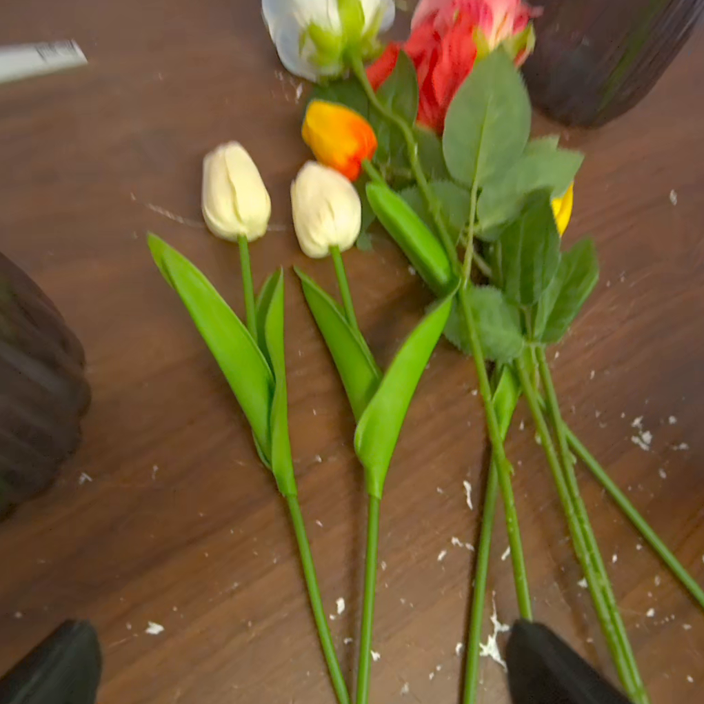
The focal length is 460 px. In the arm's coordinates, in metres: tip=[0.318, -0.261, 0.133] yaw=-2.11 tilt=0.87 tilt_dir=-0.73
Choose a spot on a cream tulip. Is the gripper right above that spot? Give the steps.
Cream tulip: at (326, 201)
Where the gripper would land: (241, 595)
Error right in the image ≈ 0.033 m
Error up in the image ≈ 0.172 m
Image right, in the arm's axes = (cos(yaw), sin(yaw)) = (cos(-2.11), sin(-2.11)) = (-0.513, -0.858)
Image up, in the arm's axes = (-sin(yaw), cos(yaw)) = (0.858, -0.513)
Move = error right * image right + error up * image up = 0.033 * (-0.513, -0.858) + 0.172 * (0.858, -0.513) = (0.131, -0.117) m
New position = tip + move = (0.318, -0.261) + (0.131, -0.117) = (0.449, -0.378) m
Distance to move = sqrt(0.131^2 + (-0.117)^2) = 0.176 m
Lined up (within 0.02 m)? 0.176 >= 0.02, so no
